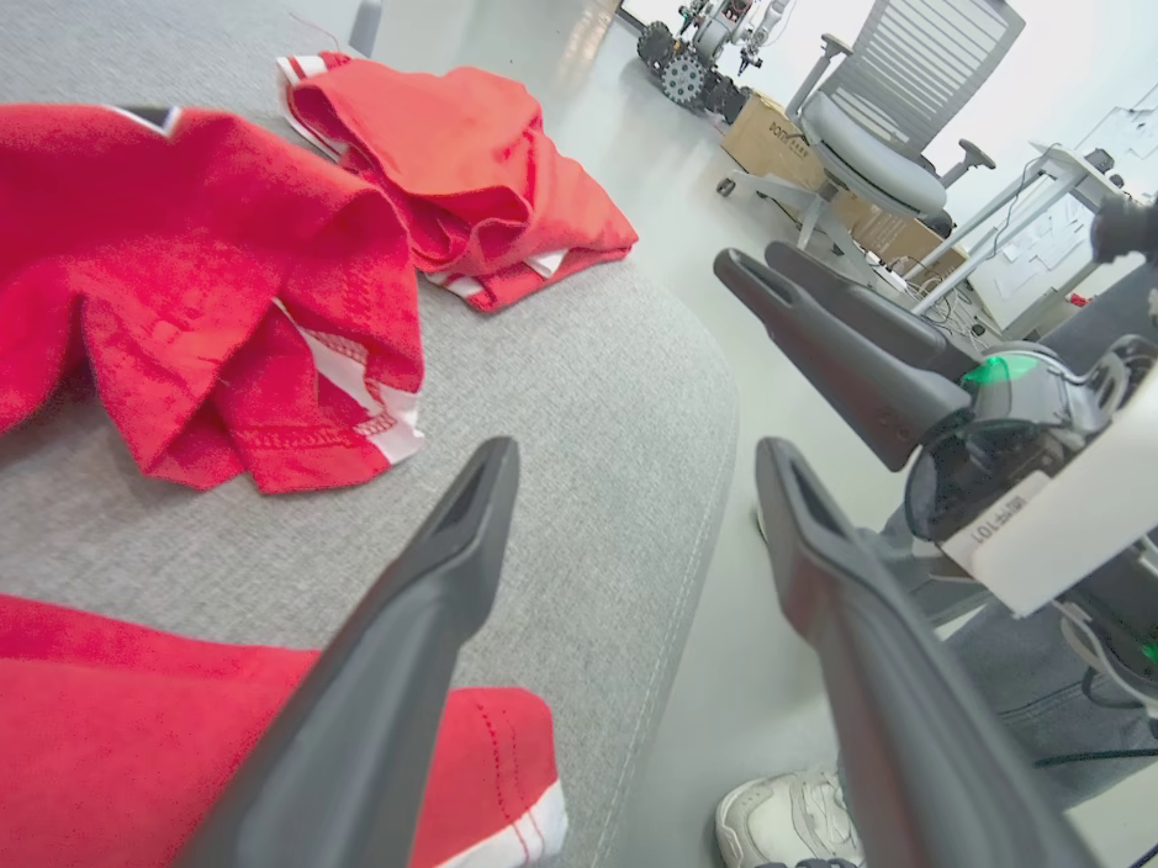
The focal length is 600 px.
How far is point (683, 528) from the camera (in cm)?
28.7
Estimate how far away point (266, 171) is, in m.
0.14
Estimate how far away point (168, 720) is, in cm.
9.0
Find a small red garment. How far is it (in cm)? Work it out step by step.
Pixel: (127, 238)
Opposite edges: (125, 439), (126, 108)
Apparent span = sqrt((126 - 125)^2 + (439 - 108)^2) = 331 px
Physical span ≈ 7.0 cm
Depth = focal length * physical span / apparent span = 600 * 7.0 / 331 = 12.7 cm
